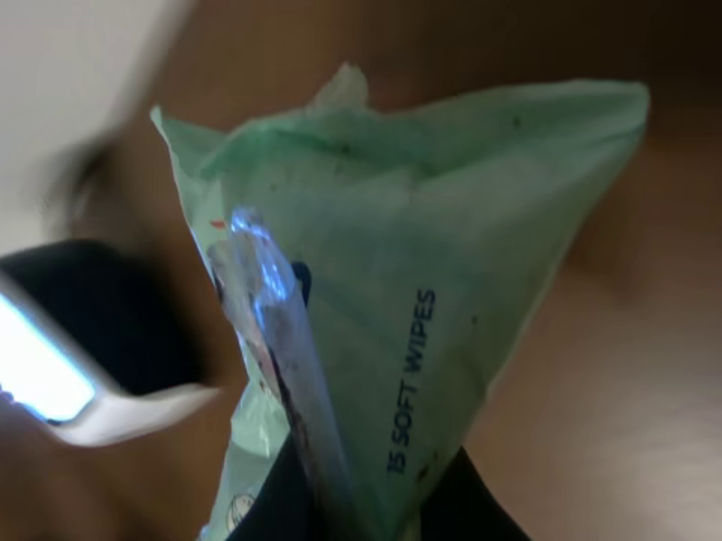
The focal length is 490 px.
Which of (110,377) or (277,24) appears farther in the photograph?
(110,377)

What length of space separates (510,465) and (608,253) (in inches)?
3.35

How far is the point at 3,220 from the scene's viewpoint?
0.31 metres

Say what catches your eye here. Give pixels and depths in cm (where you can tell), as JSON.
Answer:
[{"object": "scanner", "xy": [32, 353], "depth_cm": 24.6}, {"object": "pack", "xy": [436, 271]}]

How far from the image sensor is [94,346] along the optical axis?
0.824 ft

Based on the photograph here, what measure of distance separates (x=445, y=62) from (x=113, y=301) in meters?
0.22

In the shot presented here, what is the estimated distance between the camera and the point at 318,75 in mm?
187

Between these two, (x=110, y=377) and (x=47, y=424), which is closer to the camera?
(x=110, y=377)

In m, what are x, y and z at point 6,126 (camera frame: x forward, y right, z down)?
(0.238, -0.175, -0.071)

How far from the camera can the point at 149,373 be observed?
0.863ft

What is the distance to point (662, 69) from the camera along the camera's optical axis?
4.83 inches

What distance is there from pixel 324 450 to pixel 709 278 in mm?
118

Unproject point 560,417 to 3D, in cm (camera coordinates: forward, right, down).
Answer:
(16.1, 6.6, 4.8)

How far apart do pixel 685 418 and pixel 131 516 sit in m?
0.42

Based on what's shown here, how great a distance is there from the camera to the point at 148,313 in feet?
0.93

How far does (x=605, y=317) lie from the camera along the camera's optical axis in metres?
0.14

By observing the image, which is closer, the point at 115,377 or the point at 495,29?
the point at 495,29

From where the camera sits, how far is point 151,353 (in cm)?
26.9
